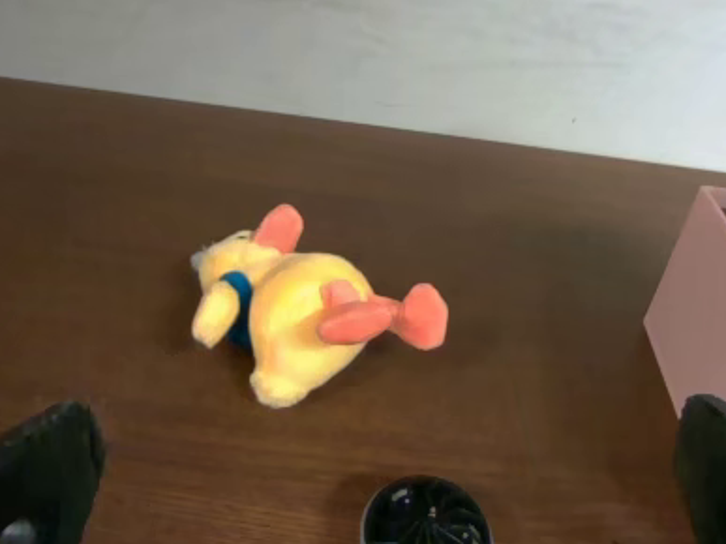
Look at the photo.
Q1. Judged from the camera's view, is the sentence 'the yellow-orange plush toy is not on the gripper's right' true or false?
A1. true

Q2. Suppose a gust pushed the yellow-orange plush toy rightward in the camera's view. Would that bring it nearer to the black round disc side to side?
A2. yes

